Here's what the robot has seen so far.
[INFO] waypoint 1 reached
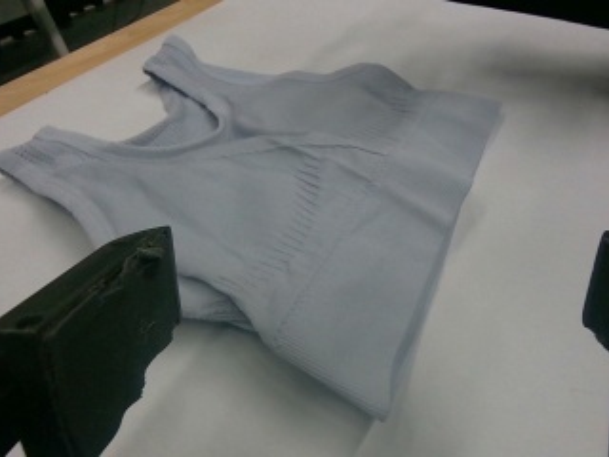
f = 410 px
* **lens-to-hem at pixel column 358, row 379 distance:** 17.4 cm
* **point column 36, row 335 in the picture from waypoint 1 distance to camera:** 5.7 cm
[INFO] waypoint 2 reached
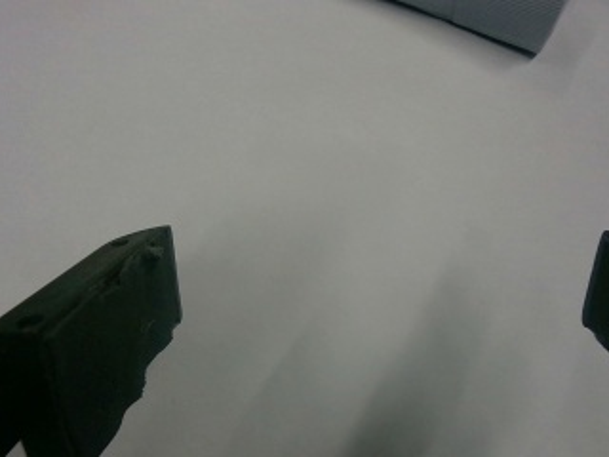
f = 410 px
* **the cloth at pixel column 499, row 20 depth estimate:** 21.4 cm
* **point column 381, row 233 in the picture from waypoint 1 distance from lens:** 24.1 cm
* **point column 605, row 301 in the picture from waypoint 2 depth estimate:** 7.0 cm
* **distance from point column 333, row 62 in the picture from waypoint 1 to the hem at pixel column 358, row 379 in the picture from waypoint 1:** 35.5 cm
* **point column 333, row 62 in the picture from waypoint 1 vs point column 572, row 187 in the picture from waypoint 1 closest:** Point column 572, row 187 in the picture from waypoint 1
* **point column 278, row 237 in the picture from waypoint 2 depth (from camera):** 16.1 cm
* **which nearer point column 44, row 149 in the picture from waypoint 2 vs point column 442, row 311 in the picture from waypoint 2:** Point column 442, row 311 in the picture from waypoint 2
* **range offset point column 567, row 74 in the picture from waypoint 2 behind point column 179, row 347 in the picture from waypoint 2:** 8.1 cm
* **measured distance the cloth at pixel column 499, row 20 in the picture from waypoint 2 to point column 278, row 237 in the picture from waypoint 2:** 17.3 cm
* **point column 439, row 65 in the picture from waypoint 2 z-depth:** 21.9 cm
